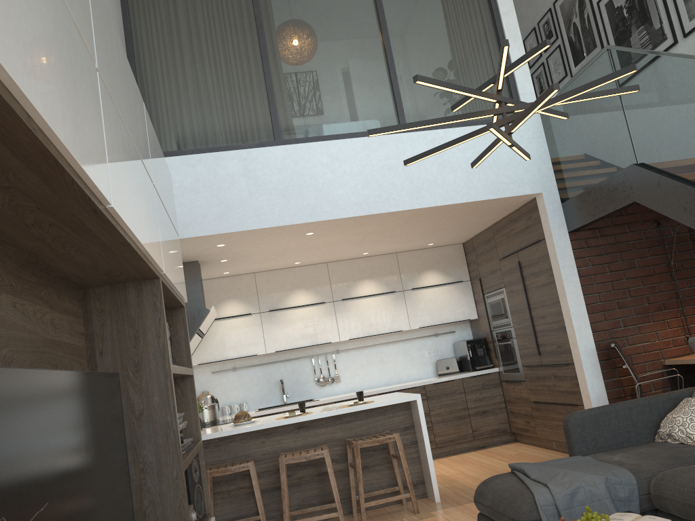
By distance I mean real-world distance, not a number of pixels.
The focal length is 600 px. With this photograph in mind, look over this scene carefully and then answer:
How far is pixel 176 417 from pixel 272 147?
316 cm

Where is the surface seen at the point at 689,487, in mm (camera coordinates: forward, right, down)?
(2747, 1559, 1036)

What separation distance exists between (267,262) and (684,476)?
14.9ft

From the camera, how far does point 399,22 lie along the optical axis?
561 cm

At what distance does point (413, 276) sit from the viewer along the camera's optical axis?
7286mm

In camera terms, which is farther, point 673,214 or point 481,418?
point 481,418

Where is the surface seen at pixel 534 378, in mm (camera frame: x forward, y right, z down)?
(6108, 1898, 1202)

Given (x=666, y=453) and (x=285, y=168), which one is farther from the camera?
(x=285, y=168)

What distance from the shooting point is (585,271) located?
5372 mm

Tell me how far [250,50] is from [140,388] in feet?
12.3

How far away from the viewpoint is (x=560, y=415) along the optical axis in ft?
18.7

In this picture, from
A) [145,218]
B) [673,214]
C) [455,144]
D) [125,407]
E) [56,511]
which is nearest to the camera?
[56,511]

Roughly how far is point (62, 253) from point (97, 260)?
6.6 inches

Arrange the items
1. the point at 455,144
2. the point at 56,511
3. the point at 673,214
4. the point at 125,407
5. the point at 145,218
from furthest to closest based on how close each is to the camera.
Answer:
the point at 673,214
the point at 455,144
the point at 125,407
the point at 145,218
the point at 56,511

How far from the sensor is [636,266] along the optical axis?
5.47 m

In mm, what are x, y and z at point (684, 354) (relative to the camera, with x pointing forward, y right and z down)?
(5377, 3010, 840)

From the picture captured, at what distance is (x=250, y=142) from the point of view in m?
5.15

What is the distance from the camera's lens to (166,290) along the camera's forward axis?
2.81 metres

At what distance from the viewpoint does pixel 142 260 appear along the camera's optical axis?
2.13m

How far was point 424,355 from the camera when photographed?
745 cm

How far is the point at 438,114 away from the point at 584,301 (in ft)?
6.96

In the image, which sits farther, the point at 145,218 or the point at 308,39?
the point at 308,39

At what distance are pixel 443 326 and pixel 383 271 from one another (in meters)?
1.09
